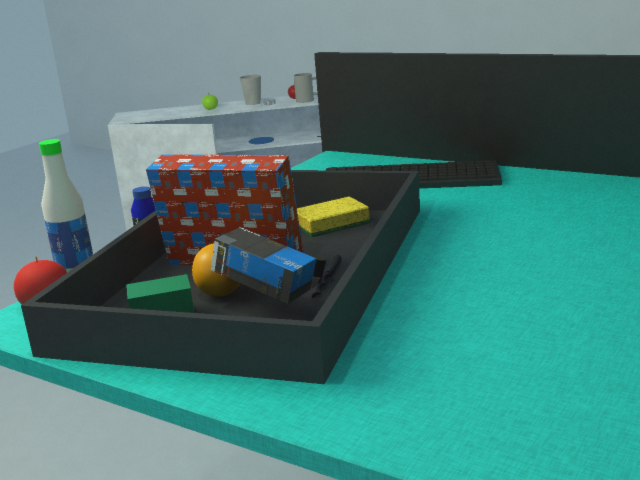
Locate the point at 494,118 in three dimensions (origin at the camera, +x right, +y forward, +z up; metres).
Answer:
(0.359, 1.651, 0.250)

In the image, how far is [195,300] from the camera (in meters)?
1.168

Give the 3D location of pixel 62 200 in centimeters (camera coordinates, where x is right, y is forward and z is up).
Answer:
(-38.2, 119.1, 5.9)

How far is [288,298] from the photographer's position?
1.048m

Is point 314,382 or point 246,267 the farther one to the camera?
point 246,267

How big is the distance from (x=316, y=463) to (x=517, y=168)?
3.281 feet

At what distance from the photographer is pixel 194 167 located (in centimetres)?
120.8

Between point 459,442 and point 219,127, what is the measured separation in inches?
105.83

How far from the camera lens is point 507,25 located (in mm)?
3628

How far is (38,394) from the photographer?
273.0cm

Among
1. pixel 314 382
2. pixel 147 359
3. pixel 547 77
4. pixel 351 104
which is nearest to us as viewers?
pixel 314 382

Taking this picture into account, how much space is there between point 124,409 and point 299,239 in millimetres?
1561

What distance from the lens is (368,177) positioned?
1.452m

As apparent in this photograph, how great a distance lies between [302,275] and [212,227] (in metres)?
0.243

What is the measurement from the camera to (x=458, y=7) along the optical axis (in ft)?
12.315

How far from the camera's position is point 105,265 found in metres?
1.185

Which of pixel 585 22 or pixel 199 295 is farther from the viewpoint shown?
pixel 585 22
